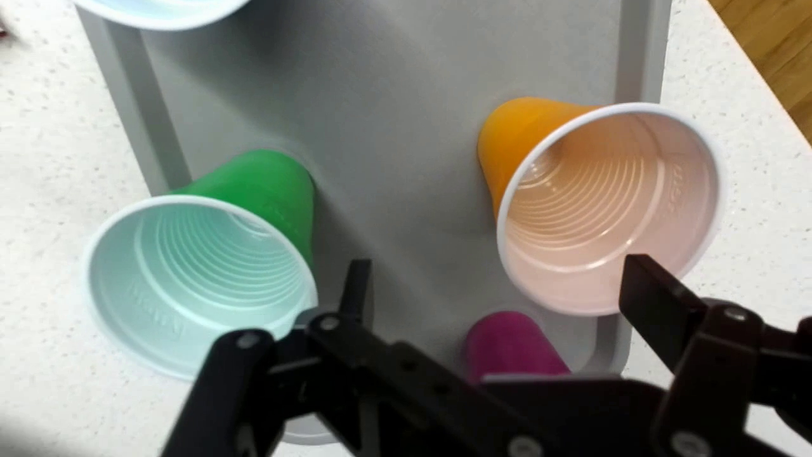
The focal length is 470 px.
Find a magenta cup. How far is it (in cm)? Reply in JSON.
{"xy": [511, 345], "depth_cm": 30.6}
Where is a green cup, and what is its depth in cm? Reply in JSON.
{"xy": [273, 183], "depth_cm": 21.4}
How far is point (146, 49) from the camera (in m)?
0.251
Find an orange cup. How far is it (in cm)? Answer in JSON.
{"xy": [526, 139], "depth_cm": 19.0}
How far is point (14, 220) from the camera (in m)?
0.292
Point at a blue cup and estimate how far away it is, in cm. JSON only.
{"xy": [165, 19], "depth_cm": 16.3}
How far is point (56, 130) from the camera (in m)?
0.269
